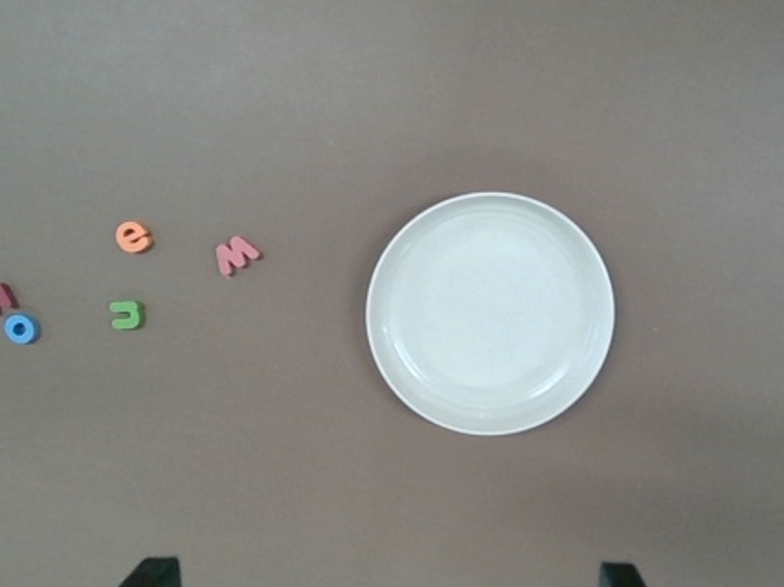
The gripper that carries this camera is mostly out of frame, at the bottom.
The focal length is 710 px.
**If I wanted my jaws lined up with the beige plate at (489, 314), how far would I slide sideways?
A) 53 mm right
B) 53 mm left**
A

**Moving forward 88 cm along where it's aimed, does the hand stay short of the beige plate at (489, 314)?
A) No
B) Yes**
A

